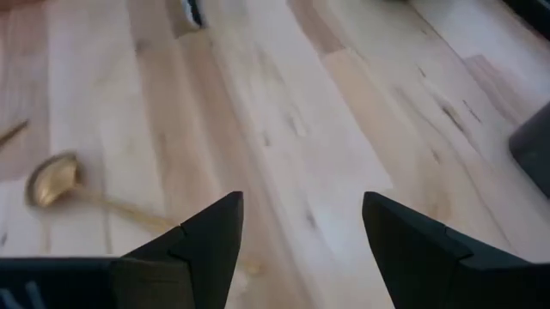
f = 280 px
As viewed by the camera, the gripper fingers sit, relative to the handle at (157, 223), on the right.
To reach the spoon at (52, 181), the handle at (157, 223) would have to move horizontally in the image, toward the left.
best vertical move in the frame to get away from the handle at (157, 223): up
